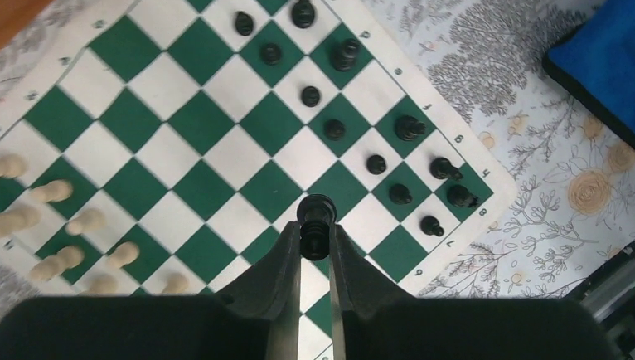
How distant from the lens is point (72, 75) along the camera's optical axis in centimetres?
26.1

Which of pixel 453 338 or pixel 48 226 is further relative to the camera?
pixel 48 226

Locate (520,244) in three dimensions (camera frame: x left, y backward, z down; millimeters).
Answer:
(-176, -304, 56)

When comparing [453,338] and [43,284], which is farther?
[43,284]

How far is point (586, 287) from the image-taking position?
0.330 meters

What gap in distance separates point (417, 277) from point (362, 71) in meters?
0.175

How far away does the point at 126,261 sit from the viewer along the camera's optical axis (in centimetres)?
27.3

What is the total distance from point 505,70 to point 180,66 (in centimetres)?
25.3

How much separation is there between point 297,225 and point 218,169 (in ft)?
0.524

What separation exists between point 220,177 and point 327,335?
16.0 centimetres

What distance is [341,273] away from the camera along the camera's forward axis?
0.293 feet

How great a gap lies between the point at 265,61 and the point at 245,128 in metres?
0.052

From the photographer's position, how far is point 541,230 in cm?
30.4

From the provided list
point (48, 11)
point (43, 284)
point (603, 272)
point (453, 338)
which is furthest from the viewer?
point (603, 272)

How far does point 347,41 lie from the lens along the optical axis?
10.26 inches

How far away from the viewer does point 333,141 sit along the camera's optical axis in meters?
0.279

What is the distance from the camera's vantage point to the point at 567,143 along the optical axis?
0.295 m

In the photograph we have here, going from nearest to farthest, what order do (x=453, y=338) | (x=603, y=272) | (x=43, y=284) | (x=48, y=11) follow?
(x=453, y=338)
(x=48, y=11)
(x=43, y=284)
(x=603, y=272)

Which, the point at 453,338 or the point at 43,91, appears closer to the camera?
the point at 453,338

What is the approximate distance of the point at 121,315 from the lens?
1.28 inches

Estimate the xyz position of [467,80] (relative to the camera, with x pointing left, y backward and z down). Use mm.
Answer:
(-120, -281, -79)

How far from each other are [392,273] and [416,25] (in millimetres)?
199

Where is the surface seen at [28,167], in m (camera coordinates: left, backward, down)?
(0.216, -0.267, -0.010)
